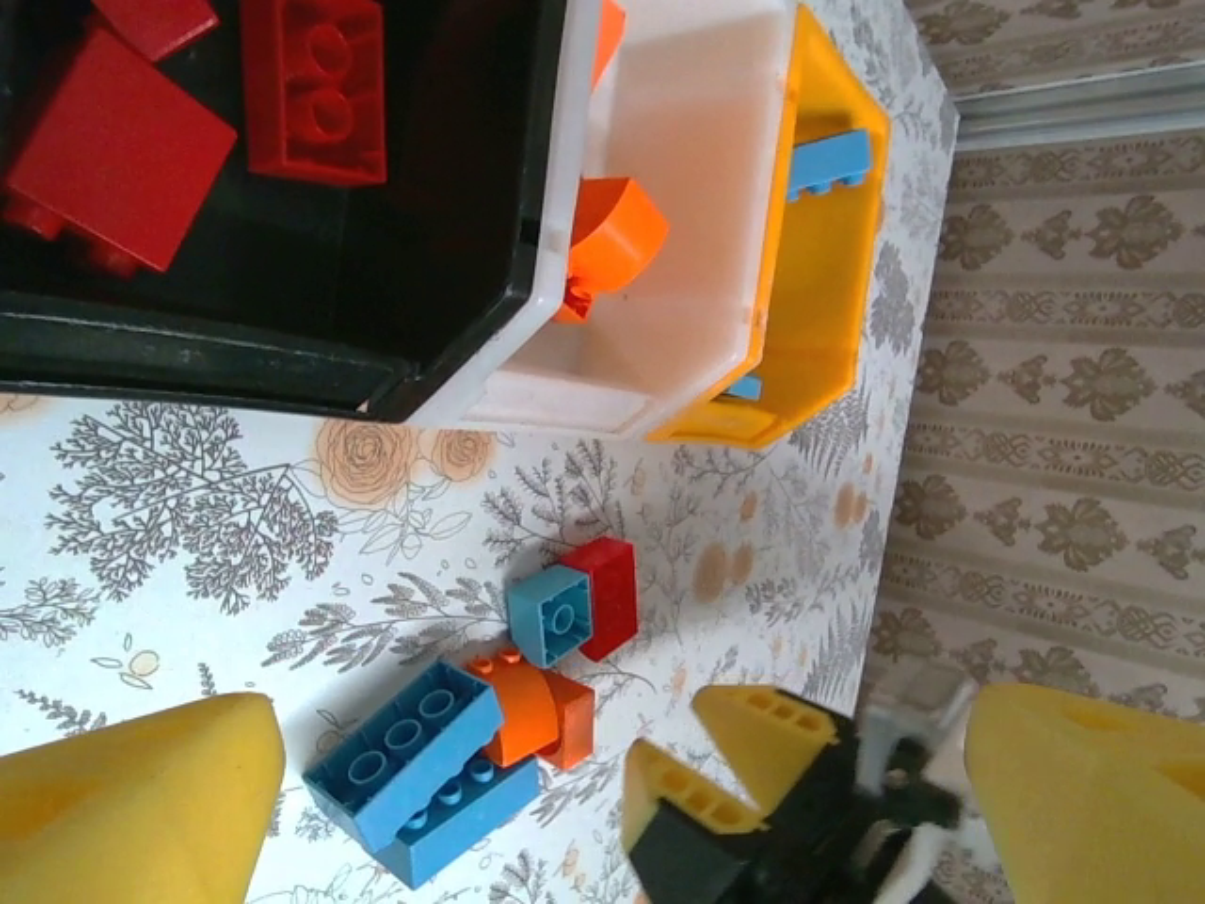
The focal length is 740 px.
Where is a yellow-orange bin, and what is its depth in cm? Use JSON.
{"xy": [819, 322], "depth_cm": 38.2}
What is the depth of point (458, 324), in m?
0.197
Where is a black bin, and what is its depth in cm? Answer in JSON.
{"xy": [285, 362], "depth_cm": 18.1}
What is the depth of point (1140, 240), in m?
0.662
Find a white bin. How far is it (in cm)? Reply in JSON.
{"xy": [699, 360], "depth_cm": 29.0}
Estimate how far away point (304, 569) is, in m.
0.239
